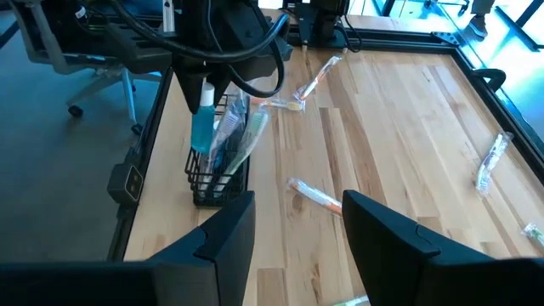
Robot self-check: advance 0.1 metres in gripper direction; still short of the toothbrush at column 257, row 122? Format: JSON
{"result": true}
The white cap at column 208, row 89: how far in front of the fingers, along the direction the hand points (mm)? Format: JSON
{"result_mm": 223}
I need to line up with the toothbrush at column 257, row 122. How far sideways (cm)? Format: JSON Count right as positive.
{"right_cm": -3.3}
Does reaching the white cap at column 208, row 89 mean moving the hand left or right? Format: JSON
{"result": "left"}
